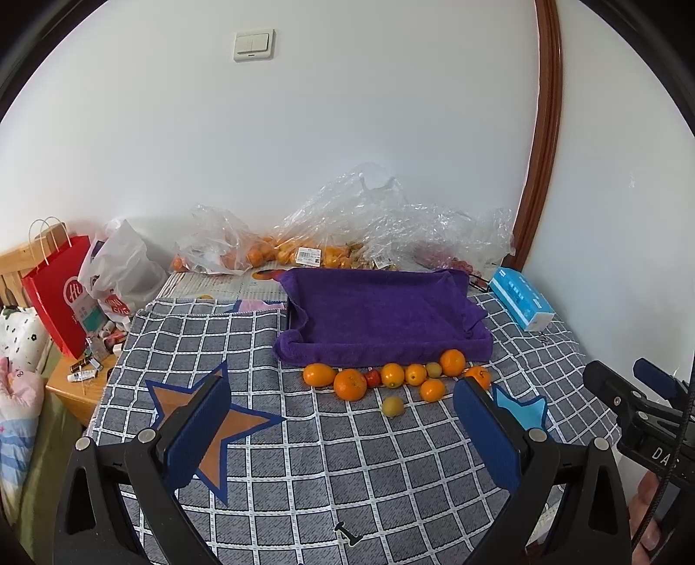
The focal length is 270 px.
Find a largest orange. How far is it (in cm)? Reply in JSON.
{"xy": [349, 384], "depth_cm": 31.1}
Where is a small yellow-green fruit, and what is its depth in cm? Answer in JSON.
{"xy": [393, 406], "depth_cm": 29.9}
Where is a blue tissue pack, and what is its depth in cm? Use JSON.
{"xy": [521, 304], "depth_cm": 46.0}
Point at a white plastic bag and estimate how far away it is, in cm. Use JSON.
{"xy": [121, 270], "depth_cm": 44.4}
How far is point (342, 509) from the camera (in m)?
0.204
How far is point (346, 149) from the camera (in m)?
0.533
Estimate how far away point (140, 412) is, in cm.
24.3
